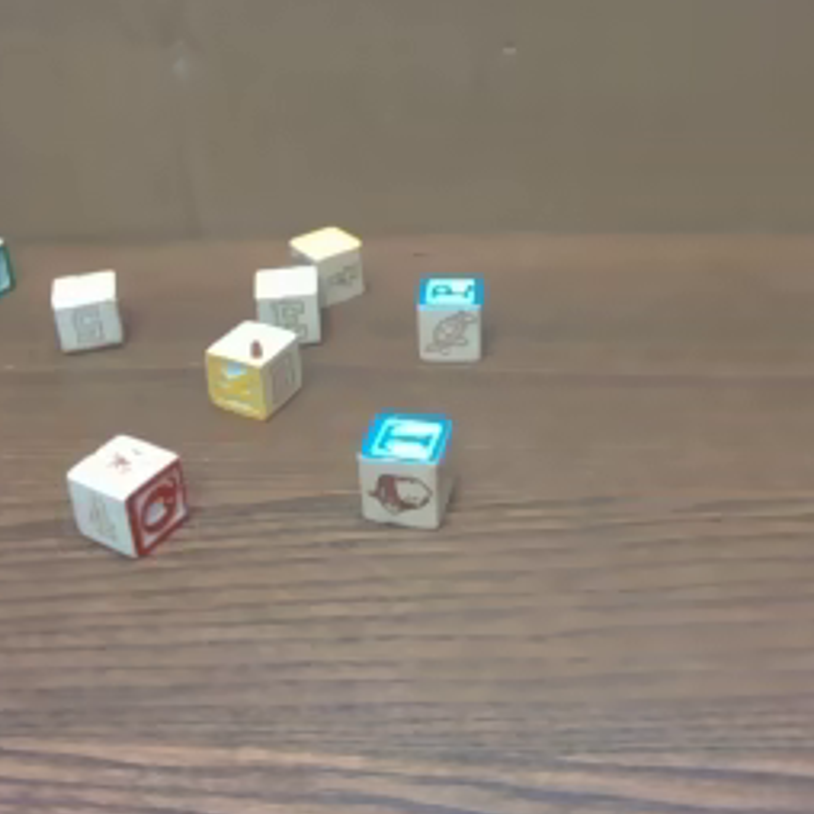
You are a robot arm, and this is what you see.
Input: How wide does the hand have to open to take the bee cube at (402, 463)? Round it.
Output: Approx. 3 centimetres
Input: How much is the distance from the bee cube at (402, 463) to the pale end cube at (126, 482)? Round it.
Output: Approx. 10 centimetres
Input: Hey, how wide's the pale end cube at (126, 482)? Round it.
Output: Approx. 5 centimetres
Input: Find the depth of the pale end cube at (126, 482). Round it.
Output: Approx. 38 centimetres
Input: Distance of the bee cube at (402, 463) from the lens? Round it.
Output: Approx. 38 centimetres
